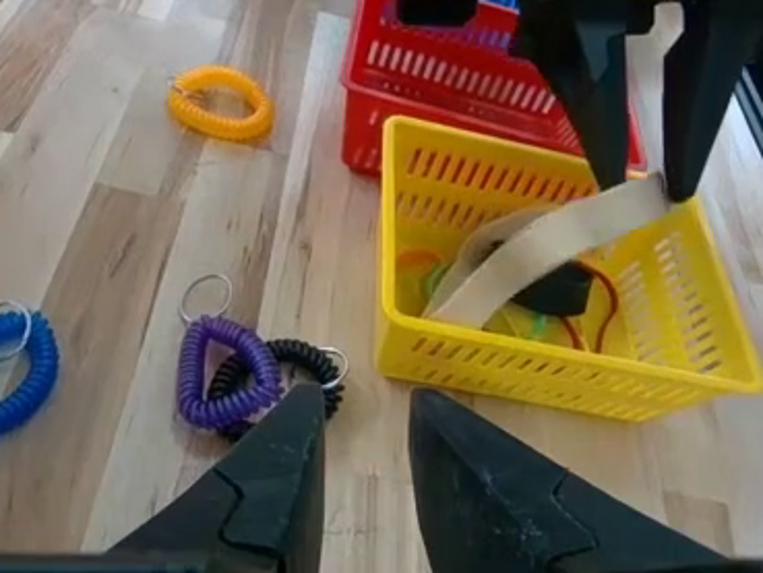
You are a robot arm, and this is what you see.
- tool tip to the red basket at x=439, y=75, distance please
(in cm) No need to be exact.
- 34 cm
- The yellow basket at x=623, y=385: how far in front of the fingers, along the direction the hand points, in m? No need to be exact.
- 0.14 m
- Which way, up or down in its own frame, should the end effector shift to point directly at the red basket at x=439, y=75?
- Up
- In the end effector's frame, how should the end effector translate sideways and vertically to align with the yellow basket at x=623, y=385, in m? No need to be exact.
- Right by 0.11 m and down by 0.06 m
